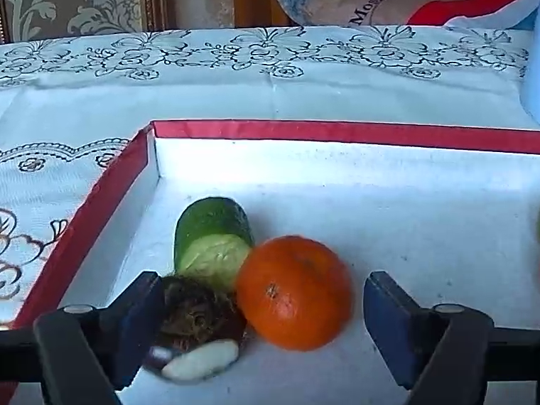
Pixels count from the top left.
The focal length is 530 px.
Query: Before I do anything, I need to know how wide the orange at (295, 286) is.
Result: The orange at (295, 286): about 4.2 centimetres.
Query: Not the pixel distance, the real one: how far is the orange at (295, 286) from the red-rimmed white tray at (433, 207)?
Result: They're about 12.0 centimetres apart.
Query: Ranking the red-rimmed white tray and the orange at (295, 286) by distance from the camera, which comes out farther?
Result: The red-rimmed white tray.
